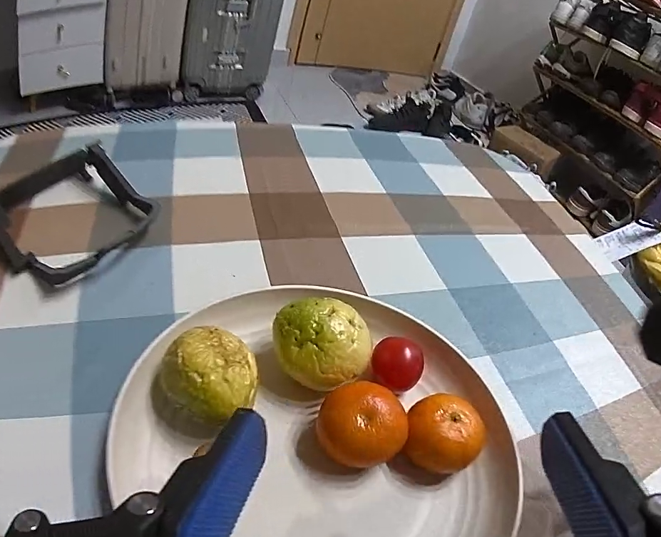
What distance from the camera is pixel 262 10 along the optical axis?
1402 millimetres

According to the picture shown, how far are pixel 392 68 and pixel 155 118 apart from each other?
147.6 centimetres

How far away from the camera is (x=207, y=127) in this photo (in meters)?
0.45

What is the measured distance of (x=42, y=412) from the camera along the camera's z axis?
0.19 metres

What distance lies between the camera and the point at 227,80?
5.093ft

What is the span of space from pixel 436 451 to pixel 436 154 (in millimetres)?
395

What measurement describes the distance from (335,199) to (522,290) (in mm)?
180

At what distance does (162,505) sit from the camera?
7.7 centimetres

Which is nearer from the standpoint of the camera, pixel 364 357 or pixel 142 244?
pixel 364 357

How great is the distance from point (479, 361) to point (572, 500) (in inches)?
7.88

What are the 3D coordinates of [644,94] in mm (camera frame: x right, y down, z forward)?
(1024, -622, 1121)

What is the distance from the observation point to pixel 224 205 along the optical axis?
35.1 cm

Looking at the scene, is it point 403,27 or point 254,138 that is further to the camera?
point 403,27

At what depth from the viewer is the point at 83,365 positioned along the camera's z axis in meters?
0.22

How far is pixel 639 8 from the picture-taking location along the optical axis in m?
1.05

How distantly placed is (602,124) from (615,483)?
1.80 meters

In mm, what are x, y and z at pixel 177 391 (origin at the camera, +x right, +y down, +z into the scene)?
(-70, 53, 182)

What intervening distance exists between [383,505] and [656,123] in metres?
1.51

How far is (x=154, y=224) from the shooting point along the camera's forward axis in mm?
319

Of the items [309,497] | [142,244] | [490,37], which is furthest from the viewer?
[490,37]

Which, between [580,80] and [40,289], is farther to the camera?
[580,80]

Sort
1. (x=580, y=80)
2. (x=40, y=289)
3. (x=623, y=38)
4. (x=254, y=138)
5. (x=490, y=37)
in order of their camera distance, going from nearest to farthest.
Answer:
(x=40, y=289) → (x=254, y=138) → (x=623, y=38) → (x=580, y=80) → (x=490, y=37)

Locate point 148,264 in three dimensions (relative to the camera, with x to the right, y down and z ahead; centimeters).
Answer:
(-12.7, -0.4, 28.7)
